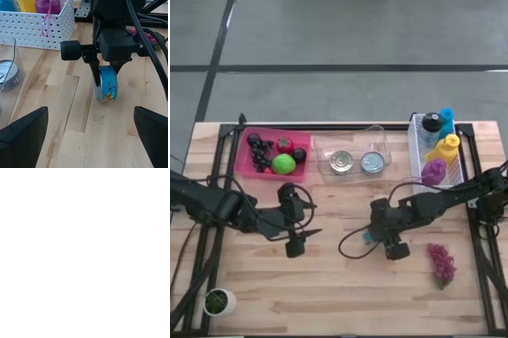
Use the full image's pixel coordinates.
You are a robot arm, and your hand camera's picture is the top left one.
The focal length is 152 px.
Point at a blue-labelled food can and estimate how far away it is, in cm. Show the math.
Position in the image: (107, 86)
Edges: (105, 65), (105, 101)
Span in pixels = 101 - 65 = 36 px
Physical span ≈ 7.8 cm
Distance from the camera = focal length * physical span / span in pixels = 152 * 7.8 / 36 = 32.9 cm
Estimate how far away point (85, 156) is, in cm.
29.7
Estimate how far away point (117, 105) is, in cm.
36.2
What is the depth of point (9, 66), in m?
0.41
